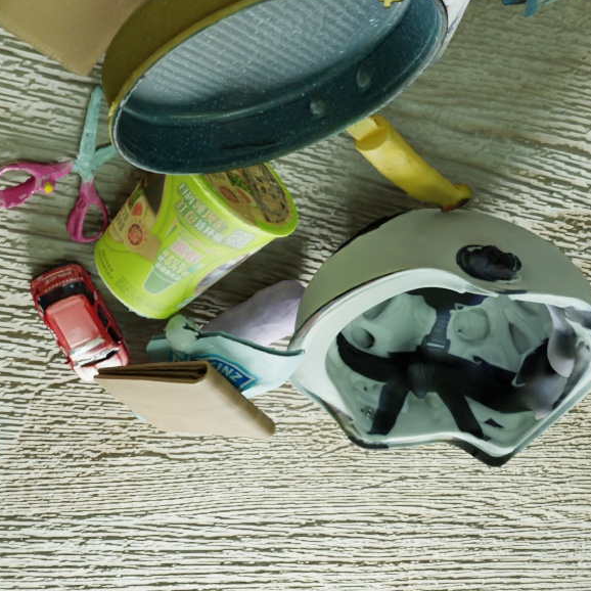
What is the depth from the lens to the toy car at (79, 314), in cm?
74.7
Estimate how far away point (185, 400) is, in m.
0.725
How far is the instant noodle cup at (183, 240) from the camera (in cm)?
67.9
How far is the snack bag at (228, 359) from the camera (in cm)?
75.8
